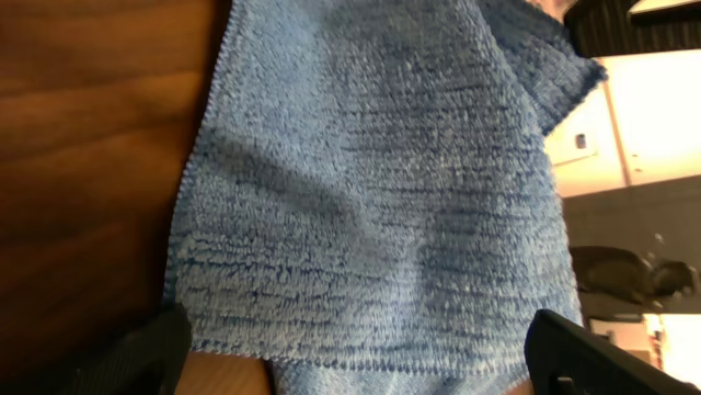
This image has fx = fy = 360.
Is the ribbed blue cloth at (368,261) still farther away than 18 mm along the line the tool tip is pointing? Yes
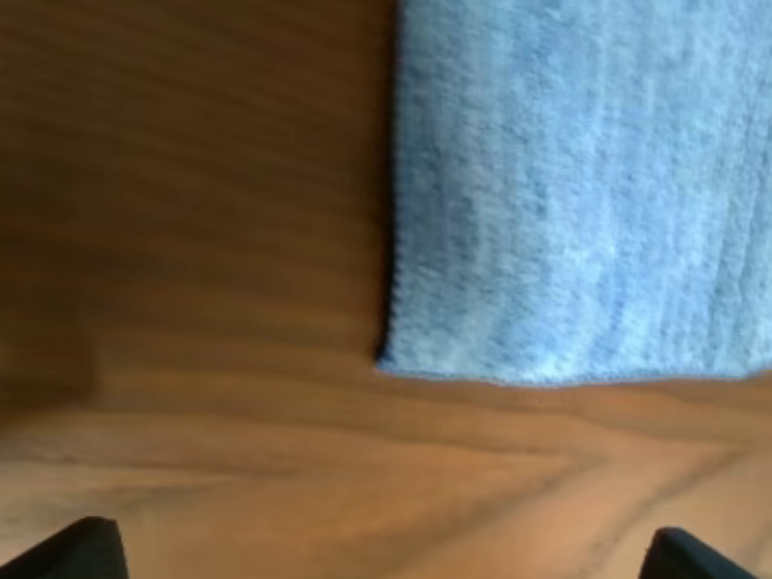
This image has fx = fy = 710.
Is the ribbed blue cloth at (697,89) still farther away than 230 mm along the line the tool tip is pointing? No
